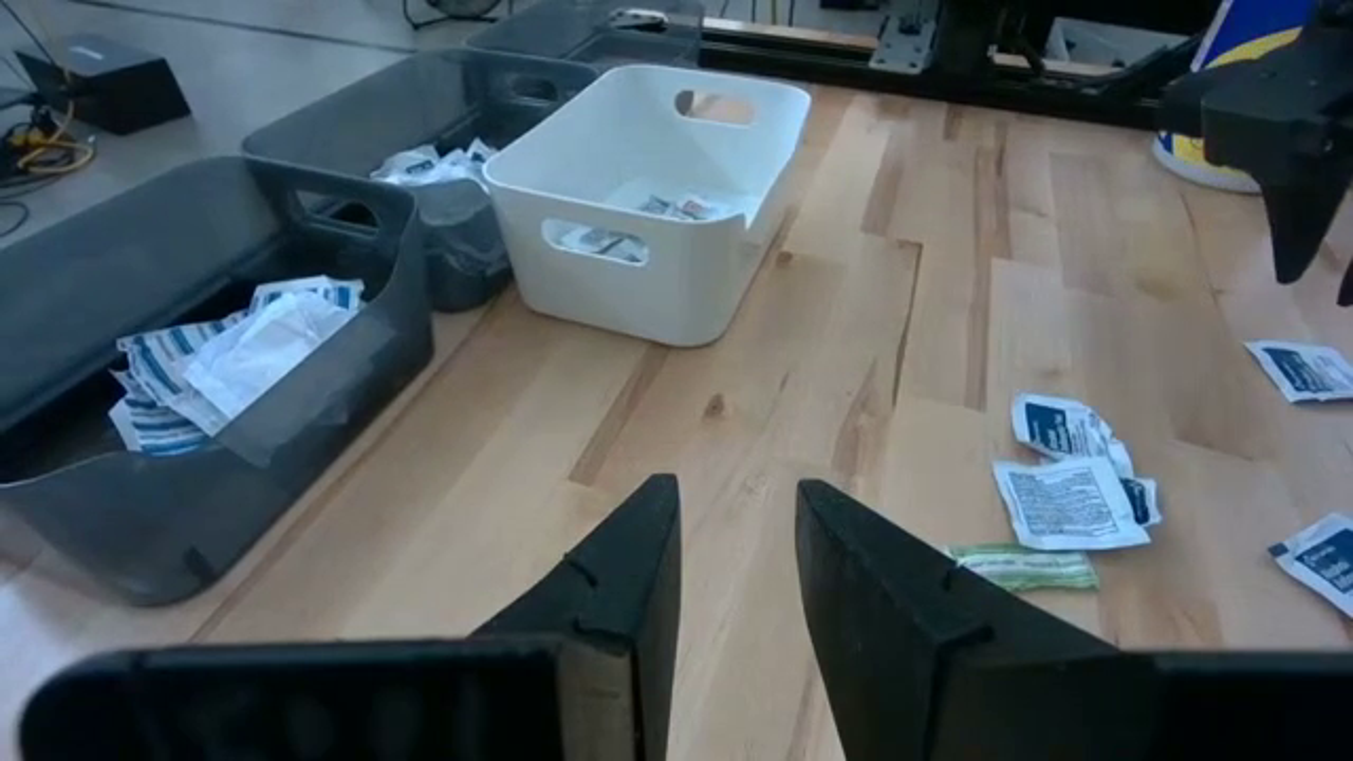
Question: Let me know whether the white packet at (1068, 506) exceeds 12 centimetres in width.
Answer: no

